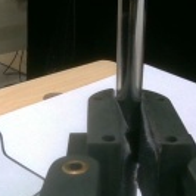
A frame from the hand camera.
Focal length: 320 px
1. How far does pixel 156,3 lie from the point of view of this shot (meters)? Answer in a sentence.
The distance between the lens and pixel 156,3 is 1.36 m.
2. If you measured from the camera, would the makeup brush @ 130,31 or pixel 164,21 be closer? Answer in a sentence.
Comparing how far the makeup brush @ 130,31 and pixel 164,21 are from the camera, the nearer is the makeup brush @ 130,31.
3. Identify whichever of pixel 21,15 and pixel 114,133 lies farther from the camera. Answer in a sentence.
Seen from the camera, of pixel 21,15 and pixel 114,133 the further one is pixel 21,15.
